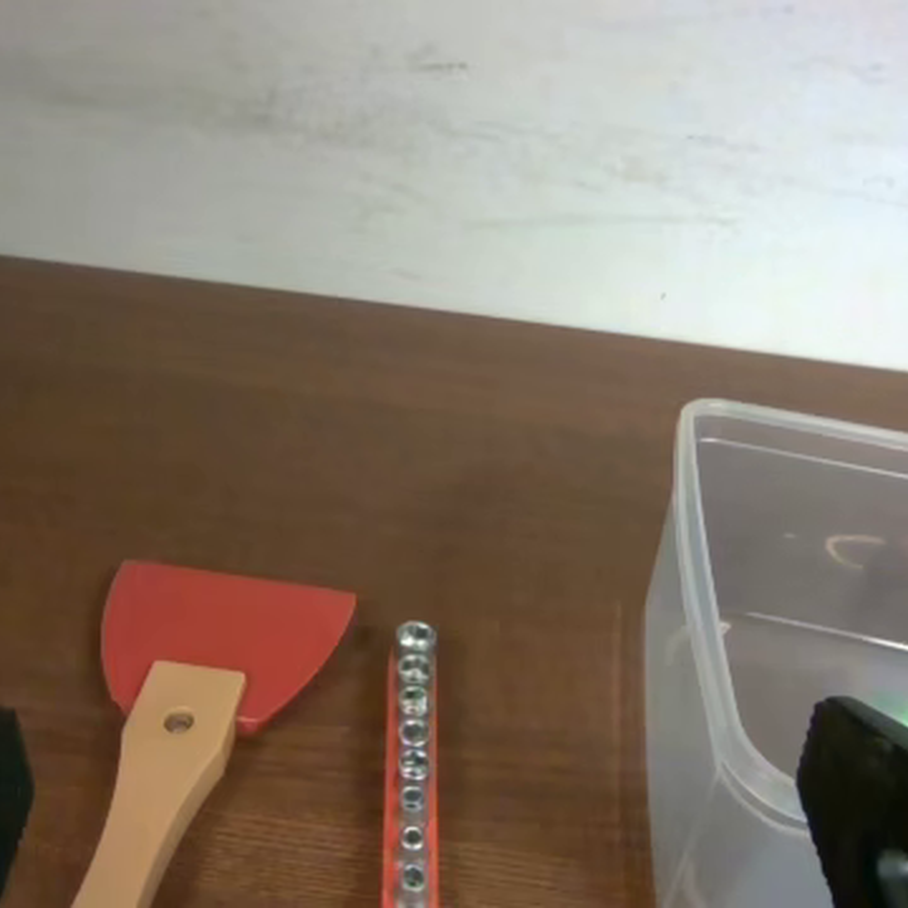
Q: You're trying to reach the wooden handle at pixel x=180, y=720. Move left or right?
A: left
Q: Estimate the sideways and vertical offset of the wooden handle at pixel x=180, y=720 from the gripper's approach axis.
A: left by 80 mm, then down by 129 mm
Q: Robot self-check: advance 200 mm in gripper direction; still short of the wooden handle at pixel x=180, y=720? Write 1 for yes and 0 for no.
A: 0
